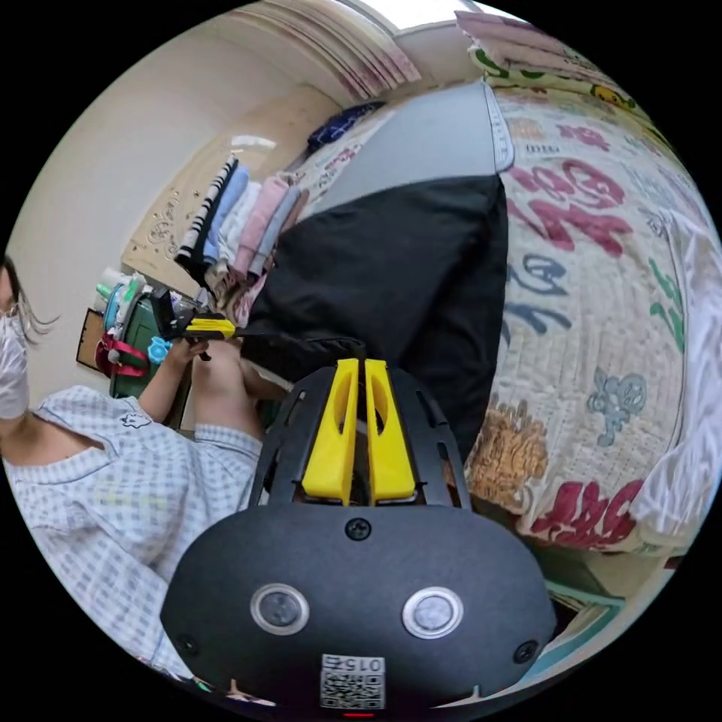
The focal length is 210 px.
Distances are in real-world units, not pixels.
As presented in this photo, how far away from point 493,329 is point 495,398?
0.094 meters

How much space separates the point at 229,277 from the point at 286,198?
0.472 m

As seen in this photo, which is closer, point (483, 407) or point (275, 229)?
point (483, 407)

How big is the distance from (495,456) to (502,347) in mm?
147

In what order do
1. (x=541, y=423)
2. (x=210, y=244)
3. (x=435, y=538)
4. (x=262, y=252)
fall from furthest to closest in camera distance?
(x=262, y=252) → (x=210, y=244) → (x=541, y=423) → (x=435, y=538)

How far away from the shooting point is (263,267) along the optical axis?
813 millimetres

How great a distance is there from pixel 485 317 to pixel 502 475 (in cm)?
21.8

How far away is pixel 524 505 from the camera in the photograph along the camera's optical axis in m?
0.200

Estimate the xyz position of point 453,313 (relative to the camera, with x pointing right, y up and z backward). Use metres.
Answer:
(0.137, 0.076, -0.280)

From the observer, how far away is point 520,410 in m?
0.225

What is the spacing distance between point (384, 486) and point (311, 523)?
2.6cm

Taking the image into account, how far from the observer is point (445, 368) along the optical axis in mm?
267

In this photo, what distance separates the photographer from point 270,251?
0.795 metres

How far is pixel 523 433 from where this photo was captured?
0.217m

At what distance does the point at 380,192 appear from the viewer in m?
0.445

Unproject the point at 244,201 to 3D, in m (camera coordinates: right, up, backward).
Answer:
(-0.498, 0.734, -0.693)

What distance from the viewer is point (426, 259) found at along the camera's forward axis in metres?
0.312

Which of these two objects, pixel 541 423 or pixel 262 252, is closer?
pixel 541 423

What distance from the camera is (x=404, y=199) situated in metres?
0.386

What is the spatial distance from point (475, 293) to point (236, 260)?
85.4 centimetres

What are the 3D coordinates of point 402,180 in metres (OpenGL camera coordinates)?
(0.132, 0.535, -0.462)

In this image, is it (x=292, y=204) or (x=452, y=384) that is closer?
(x=452, y=384)

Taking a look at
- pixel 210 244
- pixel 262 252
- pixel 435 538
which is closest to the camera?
pixel 435 538
